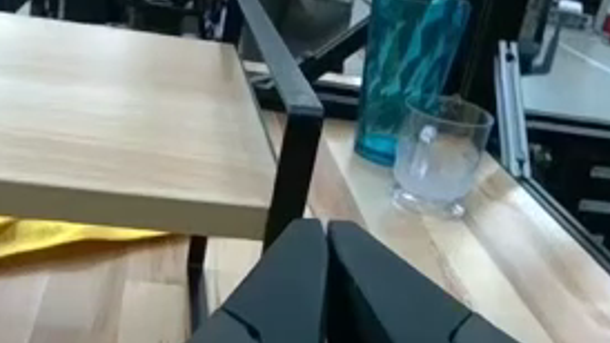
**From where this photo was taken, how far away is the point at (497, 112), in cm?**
around 77.3 centimeters

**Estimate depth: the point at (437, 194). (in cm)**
around 61.3 centimeters

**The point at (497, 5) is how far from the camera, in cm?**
around 77.1 centimeters

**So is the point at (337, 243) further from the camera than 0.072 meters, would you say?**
yes

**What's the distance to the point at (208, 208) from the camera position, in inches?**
around 9.0 inches

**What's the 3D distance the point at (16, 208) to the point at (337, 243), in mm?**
around 153 millimeters

